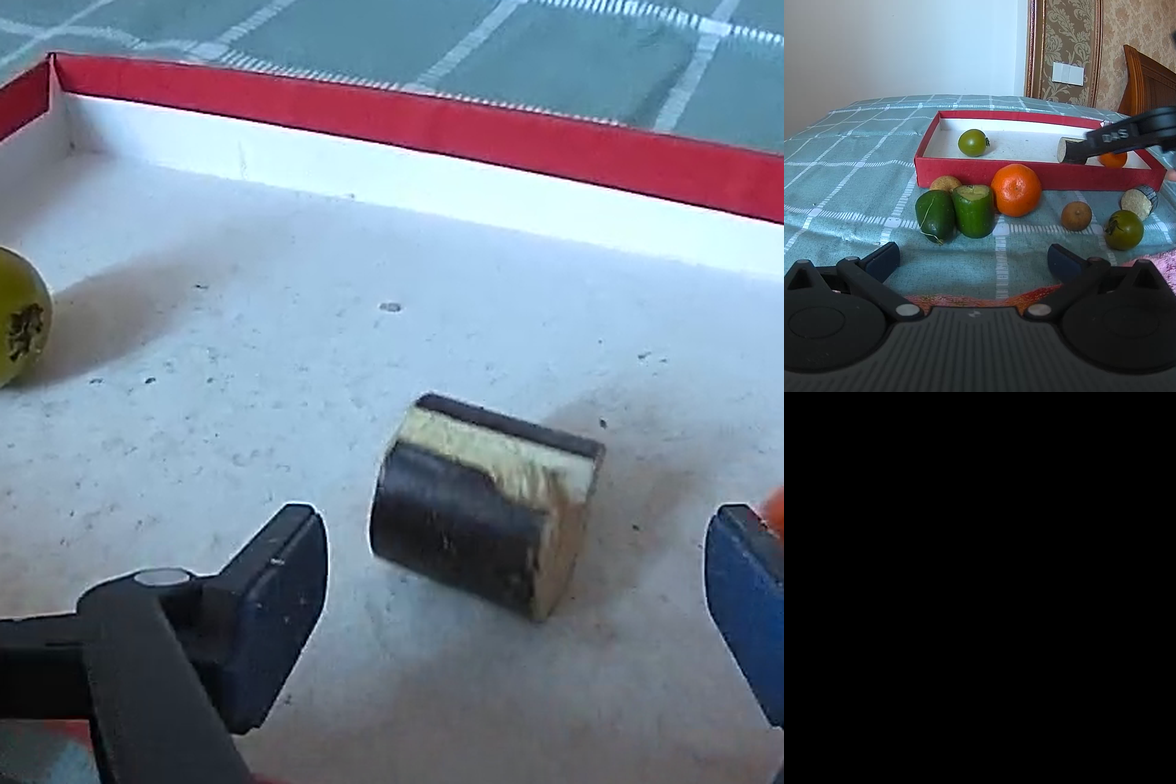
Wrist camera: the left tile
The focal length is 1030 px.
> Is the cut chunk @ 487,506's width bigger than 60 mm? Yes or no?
no
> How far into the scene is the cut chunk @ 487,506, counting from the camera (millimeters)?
169 mm
